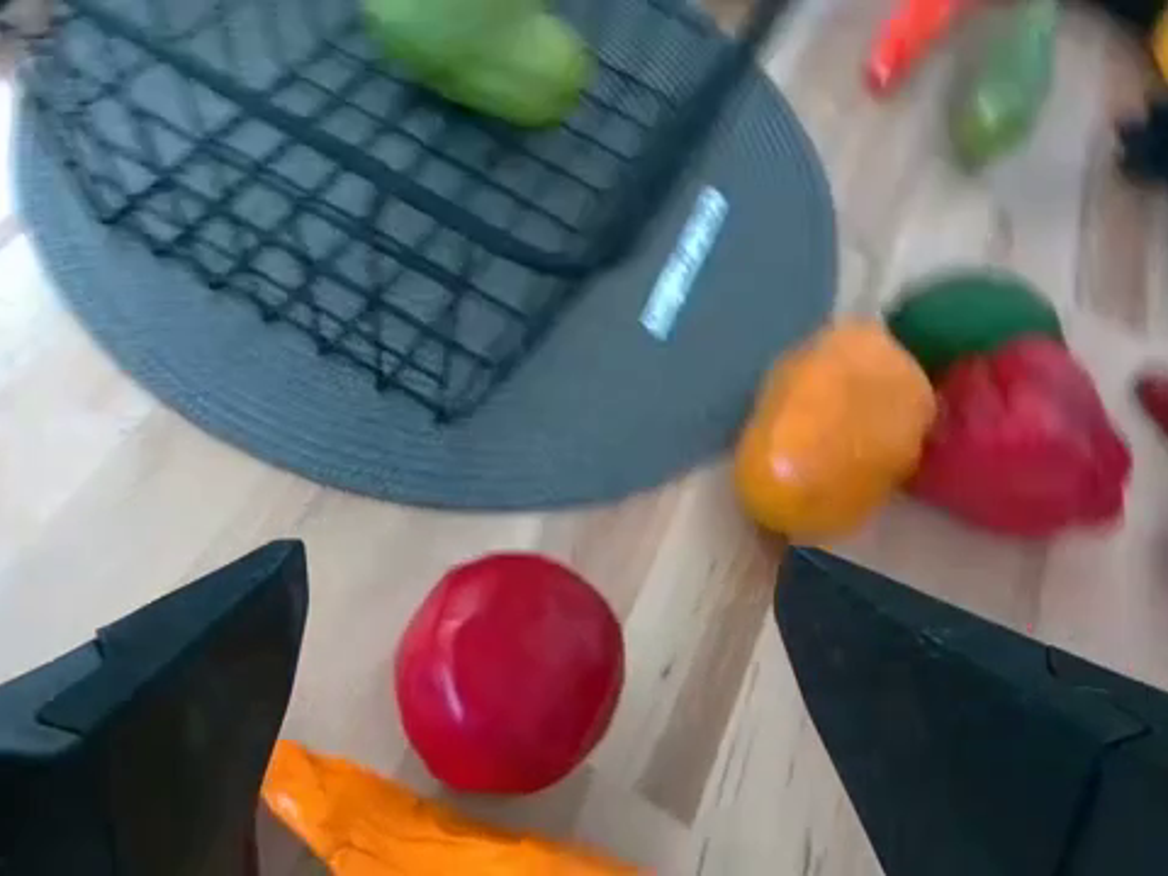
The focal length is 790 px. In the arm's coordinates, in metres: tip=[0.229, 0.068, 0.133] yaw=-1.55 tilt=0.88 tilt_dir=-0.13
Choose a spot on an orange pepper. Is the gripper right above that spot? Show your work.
Orange pepper: pixel (835, 436)
Spot straight below the gripper: (459, 719)
Offset right in the picture ≈ 0.125 m
Offset up in the picture ≈ 0.093 m
Picture right, in the arm's axes = (cos(yaw), sin(yaw)) = (cos(-1.55), sin(-1.55)) = (0.021, -1.000)
Picture up, in the arm's axes = (-sin(yaw), cos(yaw)) = (1.000, 0.021)
Move = offset right × picture right + offset up × picture up = 0.125 × (0.021, -1.000) + 0.093 × (1.000, 0.021) = (0.096, -0.123) m
New position = tip + move = (0.229, 0.068) + (0.096, -0.123) = (0.325, -0.055) m
Length of the move = √(0.096² + (-0.123)²) = 0.156 m
Lined up (within 0.02 m)? 0.156 ≥ 0.02, so no
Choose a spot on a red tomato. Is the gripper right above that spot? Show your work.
Red tomato: pixel (512, 670)
Spot straight below the gripper: (459, 719)
Offset right in the picture ≈ 0.013 m
Offset up in the picture ≈ 0.012 m
Picture right, in the arm's axes = (cos(yaw), sin(yaw)) = (cos(-1.55), sin(-1.55)) = (0.021, -1.000)
Picture up, in the arm's axes = (-sin(yaw), cos(yaw)) = (1.000, 0.021)
Move = offset right × picture right + offset up × picture up = 0.013 × (0.021, -1.000) + 0.012 × (1.000, 0.021) = (0.012, -0.013) m
New position = tip + move = (0.229, 0.068) + (0.012, -0.013) = (0.241, 0.055) m
Length of the move = √(0.012² + (-0.013)²) = 0.018 m
Lined up (within 0.02 m)? 0.018 < 0.02, so yes
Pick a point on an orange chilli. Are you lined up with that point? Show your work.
Orange chilli: pixel (410, 826)
Spot straight below the gripper: (459, 719)
Offset right in the picture ≈ -0.008 m
Offset up in the picture ≈ -0.022 m
Picture right, in the arm's axes = (cos(yaw), sin(yaw)) = (cos(-1.55), sin(-1.55)) = (0.021, -1.000)
Picture up, in the arm's axes = (-sin(yaw), cos(yaw)) = (1.000, 0.021)
Move = offset right × picture right + offset up × picture up = -0.008 × (0.021, -1.000) + (-0.022) × (1.000, 0.021) = (-0.022, 0.008) m
New position = tip + move = (0.229, 0.068) + (-0.022, 0.008) = (0.207, 0.076) m
Length of the move = √((-0.022)² + 0.008²) = 0.023 m
Lined up (within 0.02 m)? 0.023 ≥ 0.02, so no
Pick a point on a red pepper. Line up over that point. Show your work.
Red pepper: pixel (1020, 439)
Spot straight below the gripper: (459, 719)
Offset right in the picture ≈ 0.198 m
Offset up in the picture ≈ 0.100 m
Picture right, in the arm's axes = (cos(yaw), sin(yaw)) = (cos(-1.55), sin(-1.55)) = (0.021, -1.000)
Picture up, in the arm's axes = (-sin(yaw), cos(yaw)) = (1.000, 0.021)
Move = offset right × picture right + offset up × picture up = 0.198 × (0.021, -1.000) + 0.100 × (1.000, 0.021) = (0.104, -0.196) m
New position = tip + move = (0.229, 0.068) + (0.104, -0.196) = (0.333, -0.128) m
Length of the move = √(0.104² + (-0.196)²) = 0.222 m
Already lined up (within 0.02 m)? 0.222 ≥ 0.02, so no
